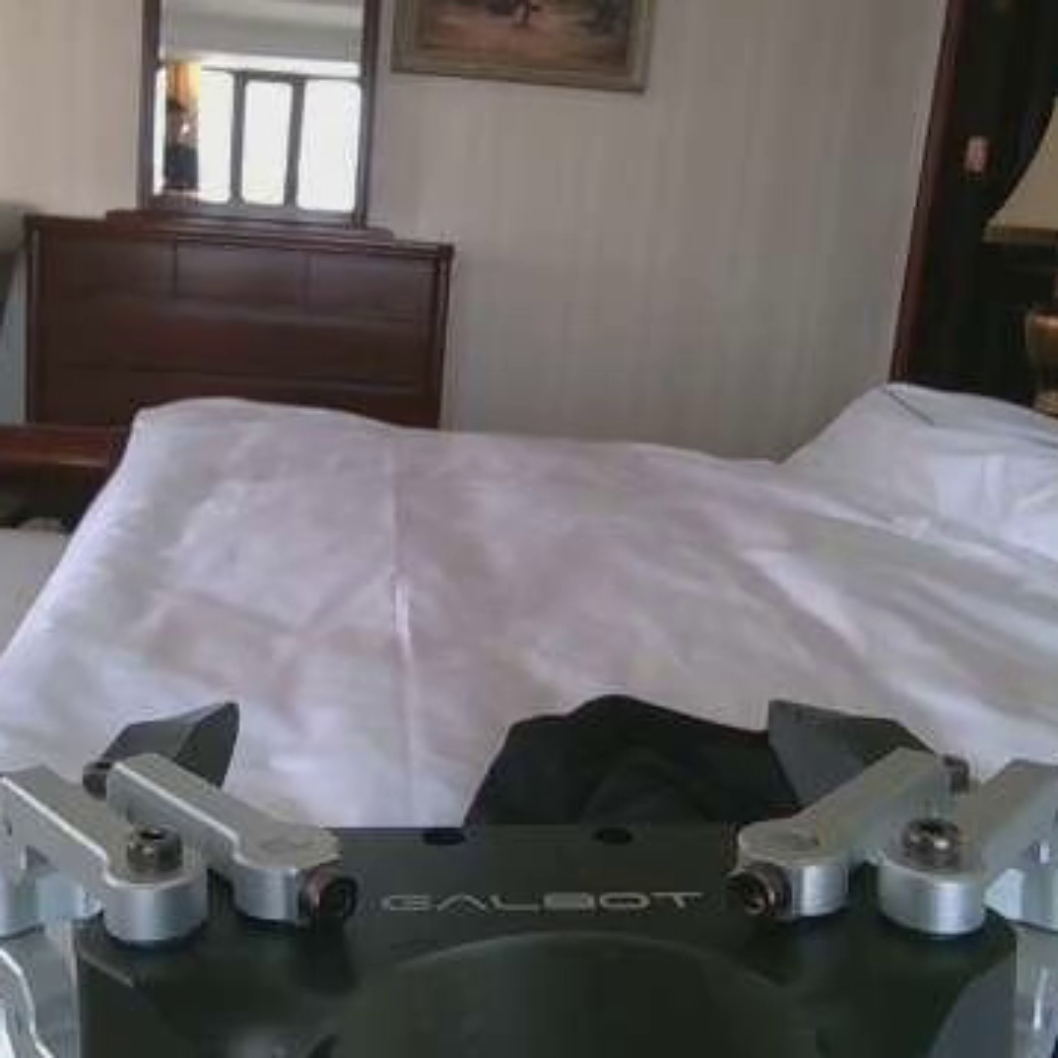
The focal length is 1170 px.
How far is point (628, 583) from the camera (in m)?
1.09
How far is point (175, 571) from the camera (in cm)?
104.7
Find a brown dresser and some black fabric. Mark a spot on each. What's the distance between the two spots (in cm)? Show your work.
Brown dresser: pixel (158, 308), depth ~ 316.6 cm
Black fabric: pixel (619, 760), depth ~ 68.0 cm
Offset in the image plane ~ 105.8 cm
Depth offset = 316.6 - 68.0 = 248.6 cm
Distance = sqrt(offset in the image plane**2 + depth offset**2) = sqrt(105.8**2 + 248.6**2) = 270.2 cm
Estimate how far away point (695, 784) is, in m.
0.66
